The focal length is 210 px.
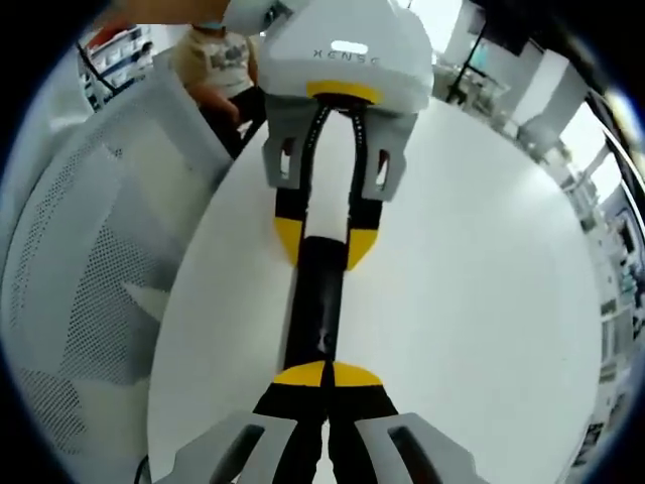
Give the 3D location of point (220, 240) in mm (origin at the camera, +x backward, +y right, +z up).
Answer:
(-185, -100, 16)

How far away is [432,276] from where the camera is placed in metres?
0.195

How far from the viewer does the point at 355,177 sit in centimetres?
13.2

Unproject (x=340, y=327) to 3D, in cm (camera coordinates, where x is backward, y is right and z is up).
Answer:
(-16.8, 1.2, -5.8)

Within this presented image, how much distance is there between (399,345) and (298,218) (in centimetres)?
13.4

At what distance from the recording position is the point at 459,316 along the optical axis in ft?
0.594

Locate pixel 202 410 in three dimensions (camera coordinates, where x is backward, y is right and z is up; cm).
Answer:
(-12.1, -10.4, -13.0)

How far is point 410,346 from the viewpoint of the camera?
0.545ft

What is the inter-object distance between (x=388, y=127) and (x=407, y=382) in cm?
19.5

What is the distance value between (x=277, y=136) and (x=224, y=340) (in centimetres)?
15.6

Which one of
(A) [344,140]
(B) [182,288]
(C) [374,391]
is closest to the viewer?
(C) [374,391]

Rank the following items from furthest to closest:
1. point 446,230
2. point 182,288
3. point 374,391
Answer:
point 446,230 → point 182,288 → point 374,391

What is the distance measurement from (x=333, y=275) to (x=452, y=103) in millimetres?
2145

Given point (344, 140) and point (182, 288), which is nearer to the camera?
point (182, 288)

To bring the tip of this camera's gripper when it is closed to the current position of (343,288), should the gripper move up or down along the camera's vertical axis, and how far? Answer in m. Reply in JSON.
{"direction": "up", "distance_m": 0.028}

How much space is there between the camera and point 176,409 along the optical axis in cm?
11.6

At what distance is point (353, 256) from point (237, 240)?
0.353ft

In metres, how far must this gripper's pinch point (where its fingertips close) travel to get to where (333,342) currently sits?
0.026

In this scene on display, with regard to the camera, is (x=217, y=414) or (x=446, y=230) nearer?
(x=217, y=414)

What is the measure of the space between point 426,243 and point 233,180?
0.740 feet

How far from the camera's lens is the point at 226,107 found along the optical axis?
2.296ft

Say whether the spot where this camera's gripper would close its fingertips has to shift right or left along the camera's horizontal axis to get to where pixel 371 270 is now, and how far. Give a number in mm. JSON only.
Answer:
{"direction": "right", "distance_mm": 30}

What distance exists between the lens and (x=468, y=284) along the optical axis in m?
0.196

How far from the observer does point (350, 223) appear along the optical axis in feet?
0.486

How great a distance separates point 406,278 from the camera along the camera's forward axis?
19.1 cm

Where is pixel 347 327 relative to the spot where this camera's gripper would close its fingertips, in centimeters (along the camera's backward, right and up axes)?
(-4.1, 0.6, -0.3)

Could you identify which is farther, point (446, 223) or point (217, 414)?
point (446, 223)
